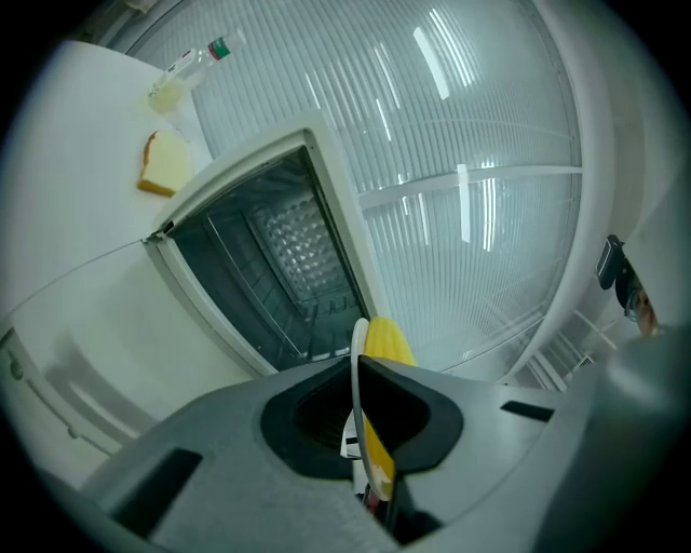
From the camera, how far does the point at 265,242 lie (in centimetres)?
37.7

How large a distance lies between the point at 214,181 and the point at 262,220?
0.808ft

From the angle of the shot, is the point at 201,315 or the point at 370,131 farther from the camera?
the point at 370,131

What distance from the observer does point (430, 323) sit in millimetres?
630

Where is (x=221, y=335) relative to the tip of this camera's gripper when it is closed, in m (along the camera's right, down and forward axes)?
(-0.210, 0.040, 0.102)

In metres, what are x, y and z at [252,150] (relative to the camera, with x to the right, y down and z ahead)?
(-0.086, -0.112, 0.110)

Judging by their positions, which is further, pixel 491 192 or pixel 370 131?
pixel 491 192

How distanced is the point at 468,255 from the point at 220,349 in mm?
698

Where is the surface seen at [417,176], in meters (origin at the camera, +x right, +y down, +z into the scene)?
(0.171, -0.252, 0.354)

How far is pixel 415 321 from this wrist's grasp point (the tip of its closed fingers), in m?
0.582

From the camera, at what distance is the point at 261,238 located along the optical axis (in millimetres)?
370

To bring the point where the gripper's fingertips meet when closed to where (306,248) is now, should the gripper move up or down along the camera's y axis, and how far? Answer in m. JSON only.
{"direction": "up", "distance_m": 0.126}

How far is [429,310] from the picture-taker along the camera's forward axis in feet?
1.948

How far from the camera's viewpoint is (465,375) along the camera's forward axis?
3.134 feet

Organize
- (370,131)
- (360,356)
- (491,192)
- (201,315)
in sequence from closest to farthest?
(360,356) < (201,315) < (370,131) < (491,192)

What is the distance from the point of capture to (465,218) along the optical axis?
41.8 centimetres

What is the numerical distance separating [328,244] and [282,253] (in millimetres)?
125

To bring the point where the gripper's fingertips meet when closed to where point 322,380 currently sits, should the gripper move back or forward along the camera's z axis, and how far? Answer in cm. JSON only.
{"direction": "back", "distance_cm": 3.7}

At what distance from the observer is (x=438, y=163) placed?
33.8 centimetres

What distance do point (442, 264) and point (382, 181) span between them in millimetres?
323

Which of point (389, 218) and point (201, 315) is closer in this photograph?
point (201, 315)

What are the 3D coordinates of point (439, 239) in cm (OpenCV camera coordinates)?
(27.5, -11.4, 45.0)

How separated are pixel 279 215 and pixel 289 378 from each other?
0.376m

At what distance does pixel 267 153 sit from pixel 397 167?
0.333m

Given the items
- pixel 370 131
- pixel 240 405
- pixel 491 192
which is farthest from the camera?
pixel 491 192

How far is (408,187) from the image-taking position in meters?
0.369

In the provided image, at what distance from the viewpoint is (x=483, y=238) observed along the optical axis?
454mm
